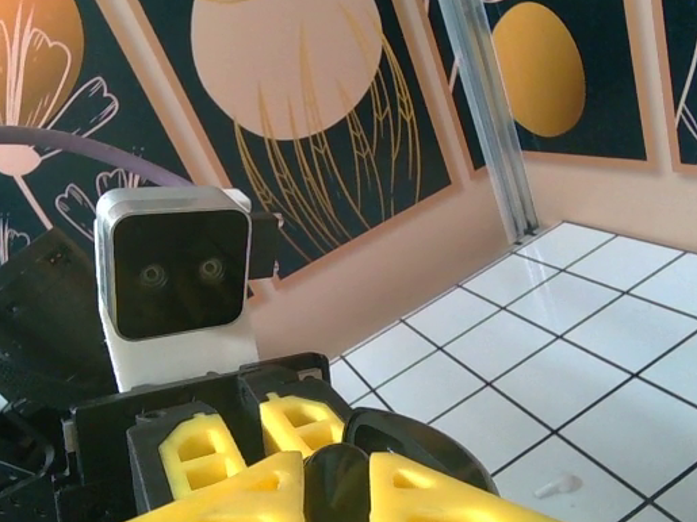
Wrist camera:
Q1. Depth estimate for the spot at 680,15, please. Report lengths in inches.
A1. 21.1

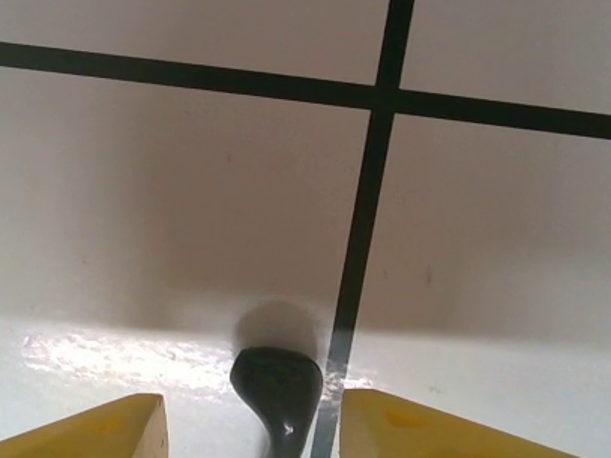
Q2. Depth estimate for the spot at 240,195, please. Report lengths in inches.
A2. 4.0

